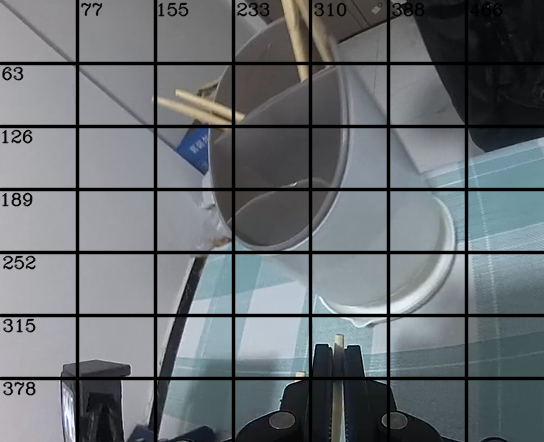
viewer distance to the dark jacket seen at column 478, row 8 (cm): 20.8
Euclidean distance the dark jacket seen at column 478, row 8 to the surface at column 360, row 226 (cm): 25.0
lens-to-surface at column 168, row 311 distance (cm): 116.7
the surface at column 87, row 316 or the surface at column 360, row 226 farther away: surface at column 87, row 316
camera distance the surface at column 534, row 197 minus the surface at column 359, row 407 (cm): 9.6
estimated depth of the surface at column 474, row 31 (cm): 23.1
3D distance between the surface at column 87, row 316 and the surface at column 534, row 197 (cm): 115.7
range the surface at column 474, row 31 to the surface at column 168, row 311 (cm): 121.3
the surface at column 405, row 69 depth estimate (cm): 126.3
